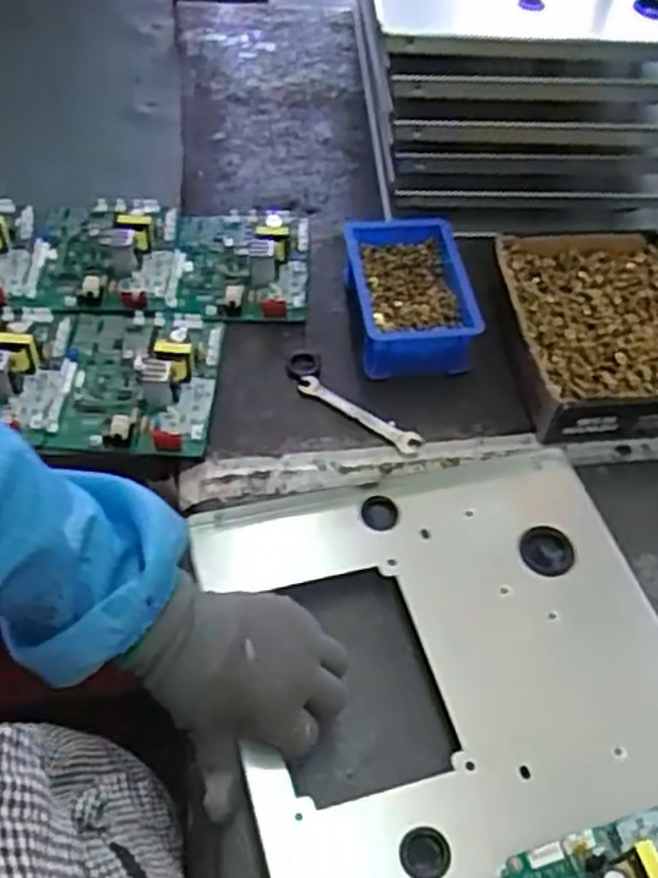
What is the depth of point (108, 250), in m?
0.778
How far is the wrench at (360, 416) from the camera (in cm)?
71.3
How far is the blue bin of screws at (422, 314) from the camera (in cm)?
76.4
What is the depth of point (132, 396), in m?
0.684
